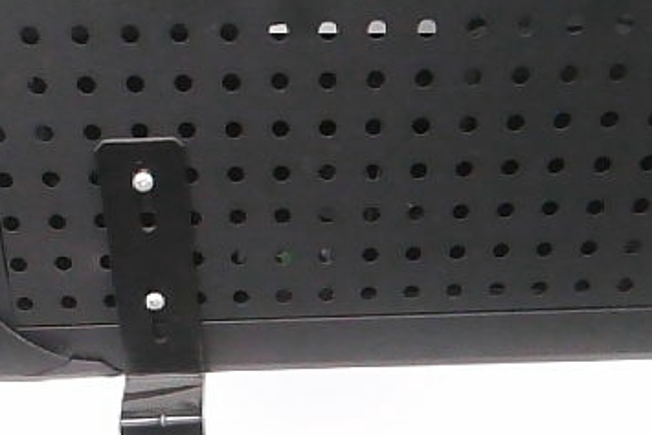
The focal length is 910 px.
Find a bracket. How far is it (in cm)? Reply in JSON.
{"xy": [142, 171], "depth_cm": 31.6}
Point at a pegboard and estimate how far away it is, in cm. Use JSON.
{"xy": [439, 111], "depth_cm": 31.7}
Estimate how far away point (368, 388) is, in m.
0.36
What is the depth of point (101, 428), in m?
0.34
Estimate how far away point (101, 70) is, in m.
0.30
